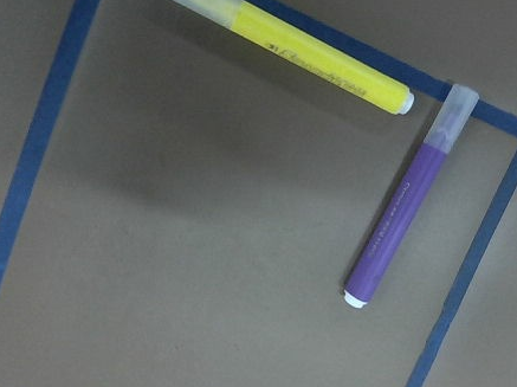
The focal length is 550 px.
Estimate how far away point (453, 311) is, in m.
0.300
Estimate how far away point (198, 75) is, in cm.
25.3
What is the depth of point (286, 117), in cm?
26.4
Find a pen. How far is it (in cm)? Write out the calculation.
Pixel: (381, 246)
Edge pixels: (350, 305), (467, 88)
Size in pixels = √((467 − 350)² + (305 − 88)²) = 247 px
Physical size ≈ 12.5 cm
Distance from the camera = focal length × physical size ÷ size in pixels = 550 × 12.5 ÷ 247 = 27.8 cm
